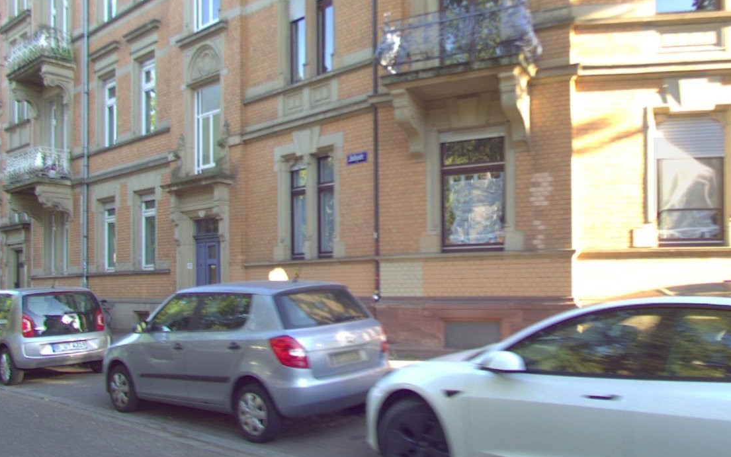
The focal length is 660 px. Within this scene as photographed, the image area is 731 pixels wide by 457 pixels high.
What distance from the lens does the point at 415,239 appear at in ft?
38.4

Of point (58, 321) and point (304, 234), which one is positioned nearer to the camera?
point (58, 321)

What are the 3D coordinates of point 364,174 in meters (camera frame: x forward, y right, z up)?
(12.55, 0.00, 0.98)

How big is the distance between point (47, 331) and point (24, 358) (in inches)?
20.2

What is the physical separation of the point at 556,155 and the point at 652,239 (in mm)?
1977

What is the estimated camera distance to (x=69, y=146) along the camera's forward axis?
21.3 metres

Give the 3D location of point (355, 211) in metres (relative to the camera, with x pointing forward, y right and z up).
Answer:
(12.67, -0.18, 0.30)

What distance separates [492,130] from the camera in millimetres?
11403

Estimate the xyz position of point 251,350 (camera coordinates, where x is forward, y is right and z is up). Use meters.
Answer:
(6.13, -1.06, -1.10)

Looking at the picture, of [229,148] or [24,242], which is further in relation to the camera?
[24,242]

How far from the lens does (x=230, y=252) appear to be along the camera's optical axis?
49.8 feet

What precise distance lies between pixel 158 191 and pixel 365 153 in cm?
751

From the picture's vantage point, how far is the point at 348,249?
12753 mm

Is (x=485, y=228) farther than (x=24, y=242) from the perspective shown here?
No

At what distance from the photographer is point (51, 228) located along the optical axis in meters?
22.7

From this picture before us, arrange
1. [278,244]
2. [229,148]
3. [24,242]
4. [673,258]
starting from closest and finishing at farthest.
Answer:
1. [673,258]
2. [278,244]
3. [229,148]
4. [24,242]

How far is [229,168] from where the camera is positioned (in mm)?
15357

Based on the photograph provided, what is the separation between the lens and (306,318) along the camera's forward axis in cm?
624

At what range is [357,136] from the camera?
41.7 feet

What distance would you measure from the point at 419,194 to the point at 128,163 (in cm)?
1063

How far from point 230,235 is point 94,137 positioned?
7.91 m

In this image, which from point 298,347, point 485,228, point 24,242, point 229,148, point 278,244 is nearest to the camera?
point 298,347

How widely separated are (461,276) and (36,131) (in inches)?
702
